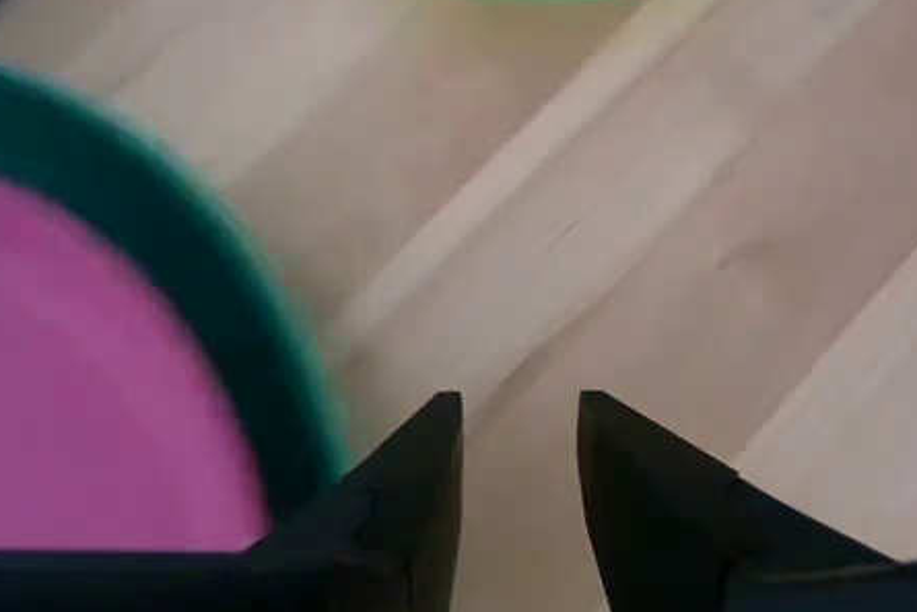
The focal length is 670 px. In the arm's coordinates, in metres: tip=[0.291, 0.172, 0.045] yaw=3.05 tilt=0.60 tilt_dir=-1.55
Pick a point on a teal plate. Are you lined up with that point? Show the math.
Teal plate: at (25, 128)
Where the gripper would land if lowered straight down: (515, 435)
Gap right in the image ≈ -0.113 m
Gap up in the image ≈ 0.070 m
Image right, in the arm's axes = (cos(yaw), sin(yaw)) = (cos(3.05), sin(3.05)) = (-0.996, 0.091)
Image up, in the arm's axes = (-sin(yaw), cos(yaw)) = (-0.091, -0.996)
Move = gap right * image right + gap up * image up = -0.113 * (-0.996, 0.091) + 0.070 * (-0.091, -0.996) = (0.106, -0.080) m
Goal = tip + move = (0.291, 0.172) + (0.106, -0.080) = (0.397, 0.092) m
Distance to move = sqrt(0.106^2 + (-0.080)^2) = 0.133 m
Lined up (within 0.02 m)? 0.133 >= 0.02, so no
